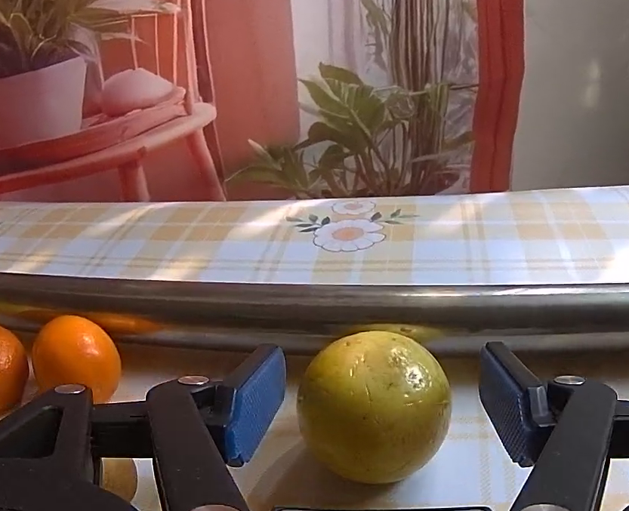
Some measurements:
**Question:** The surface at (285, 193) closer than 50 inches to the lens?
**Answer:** Yes.

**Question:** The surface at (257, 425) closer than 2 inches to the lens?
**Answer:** No.

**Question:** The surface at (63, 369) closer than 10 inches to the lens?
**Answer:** Yes.

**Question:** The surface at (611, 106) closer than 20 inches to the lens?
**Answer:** No.

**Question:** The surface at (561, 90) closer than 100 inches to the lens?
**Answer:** Yes.

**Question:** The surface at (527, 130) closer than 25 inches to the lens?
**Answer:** No.

